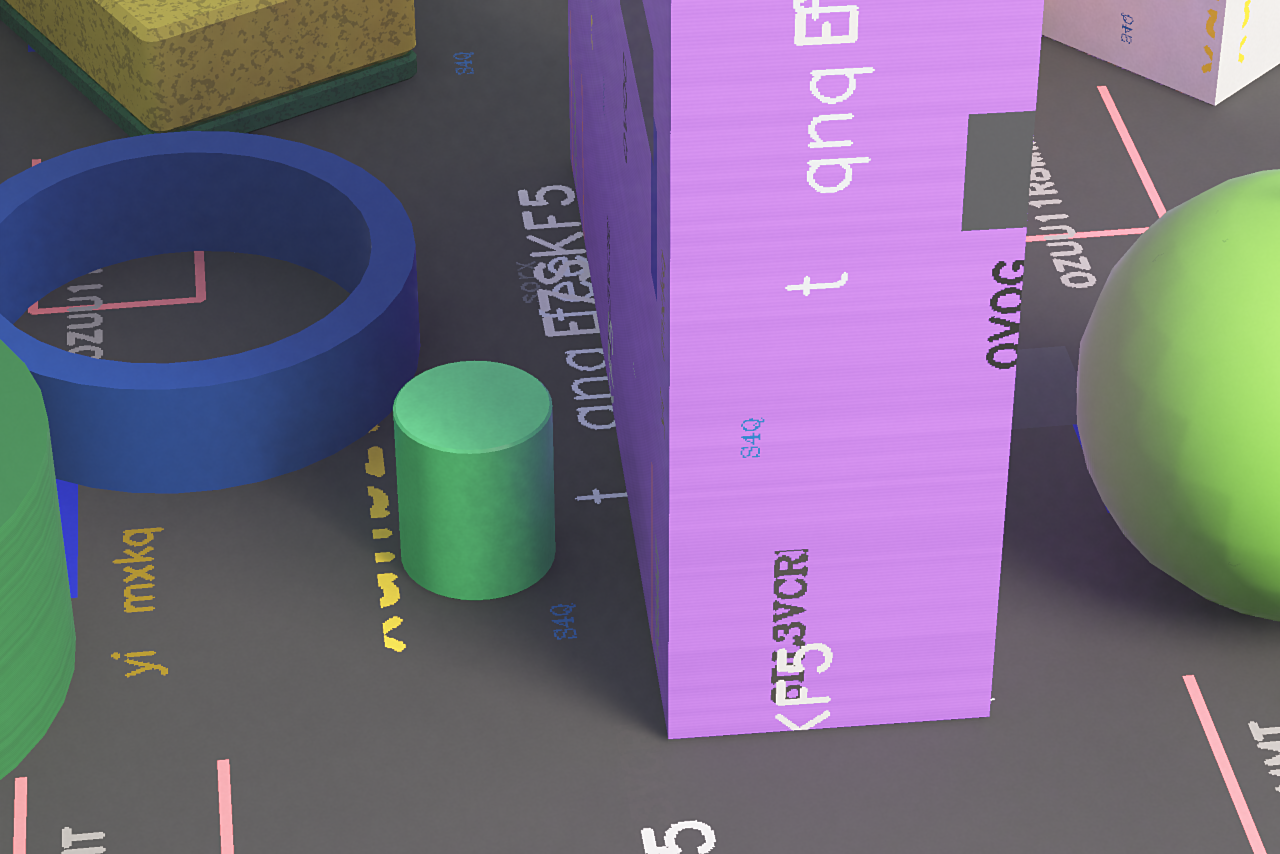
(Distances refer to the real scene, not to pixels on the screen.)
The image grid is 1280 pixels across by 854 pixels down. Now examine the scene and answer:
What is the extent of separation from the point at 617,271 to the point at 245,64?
144 millimetres

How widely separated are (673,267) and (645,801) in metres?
0.099

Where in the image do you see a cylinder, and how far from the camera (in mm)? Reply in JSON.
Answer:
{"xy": [475, 479], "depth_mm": 599}

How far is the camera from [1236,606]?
59.3 centimetres

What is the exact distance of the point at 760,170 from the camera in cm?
51.8

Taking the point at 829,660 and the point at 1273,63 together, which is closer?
the point at 829,660

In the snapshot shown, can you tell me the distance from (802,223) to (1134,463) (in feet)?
0.298

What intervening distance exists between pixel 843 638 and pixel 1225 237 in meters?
0.095

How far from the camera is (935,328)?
21.22 inches

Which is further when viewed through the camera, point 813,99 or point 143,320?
point 143,320

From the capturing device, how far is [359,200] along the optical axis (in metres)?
0.681

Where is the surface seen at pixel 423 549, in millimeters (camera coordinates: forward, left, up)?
(613, 39, -22)

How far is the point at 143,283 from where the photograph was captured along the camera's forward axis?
0.701m

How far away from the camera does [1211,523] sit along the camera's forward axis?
0.575 metres

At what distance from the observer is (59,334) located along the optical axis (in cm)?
68.6

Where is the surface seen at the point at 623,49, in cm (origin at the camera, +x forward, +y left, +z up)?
(58.7, 0.3, 6.5)

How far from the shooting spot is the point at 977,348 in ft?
1.779
